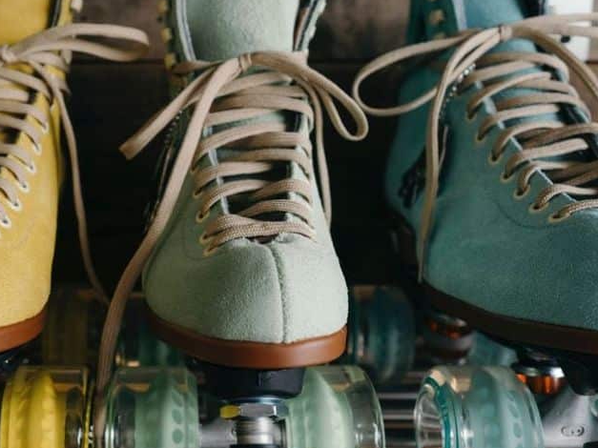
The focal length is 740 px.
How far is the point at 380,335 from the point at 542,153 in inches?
7.2

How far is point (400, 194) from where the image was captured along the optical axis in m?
0.55

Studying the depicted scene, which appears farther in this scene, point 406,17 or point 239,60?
point 406,17

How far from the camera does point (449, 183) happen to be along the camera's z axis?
499 mm

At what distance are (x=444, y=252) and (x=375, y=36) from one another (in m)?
0.26

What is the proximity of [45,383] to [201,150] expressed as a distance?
0.16 m

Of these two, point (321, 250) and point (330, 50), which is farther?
point (330, 50)

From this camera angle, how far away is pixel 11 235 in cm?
40

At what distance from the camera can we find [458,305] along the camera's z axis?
0.45 m

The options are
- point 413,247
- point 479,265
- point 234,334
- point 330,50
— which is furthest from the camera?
point 330,50

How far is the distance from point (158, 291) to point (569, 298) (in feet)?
0.71

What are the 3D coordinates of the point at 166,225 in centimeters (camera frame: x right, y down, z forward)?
(-8, 0, 45)

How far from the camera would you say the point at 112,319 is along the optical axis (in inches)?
17.3

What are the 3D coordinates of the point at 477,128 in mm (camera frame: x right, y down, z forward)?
(116, -63, 491)

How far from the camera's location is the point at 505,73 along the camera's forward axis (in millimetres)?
502

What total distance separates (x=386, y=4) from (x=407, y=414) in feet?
1.16

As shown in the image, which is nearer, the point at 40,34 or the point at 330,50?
the point at 40,34

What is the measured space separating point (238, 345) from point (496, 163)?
213 millimetres

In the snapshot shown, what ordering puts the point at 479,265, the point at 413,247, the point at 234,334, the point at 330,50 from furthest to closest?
the point at 330,50 > the point at 413,247 > the point at 479,265 > the point at 234,334

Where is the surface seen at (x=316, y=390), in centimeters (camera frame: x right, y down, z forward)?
(1, 10, 43)

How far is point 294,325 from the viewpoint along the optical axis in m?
0.36

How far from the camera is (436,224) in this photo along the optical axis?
490 mm

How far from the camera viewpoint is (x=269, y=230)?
392 millimetres
